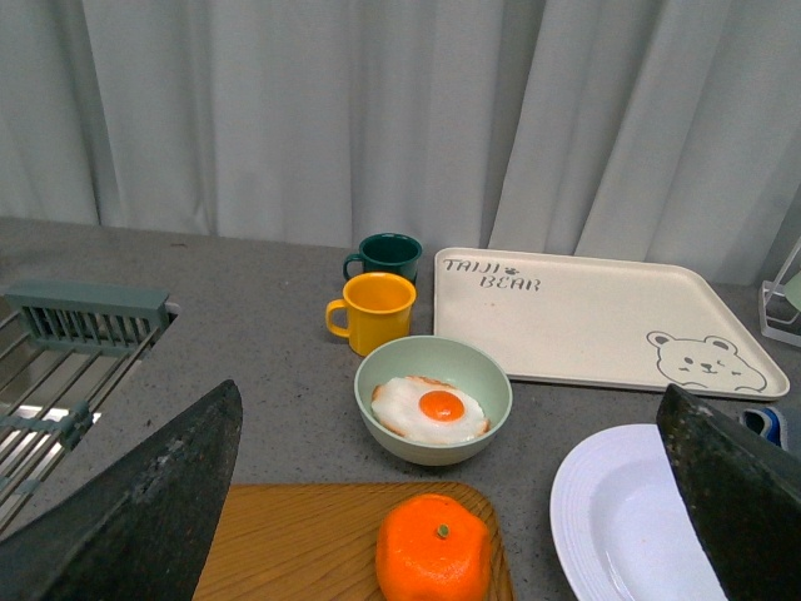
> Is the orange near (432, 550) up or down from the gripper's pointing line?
It's down in the gripper's frame.
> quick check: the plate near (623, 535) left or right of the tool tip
I'd say right.
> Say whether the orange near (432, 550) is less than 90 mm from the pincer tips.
No.
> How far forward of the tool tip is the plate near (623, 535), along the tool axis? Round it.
16 cm more.
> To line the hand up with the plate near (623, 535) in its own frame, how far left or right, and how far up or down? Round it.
Shift 16 cm to the right and 27 cm down.
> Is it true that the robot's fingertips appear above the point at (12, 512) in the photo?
Yes.
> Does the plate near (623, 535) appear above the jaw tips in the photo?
No.
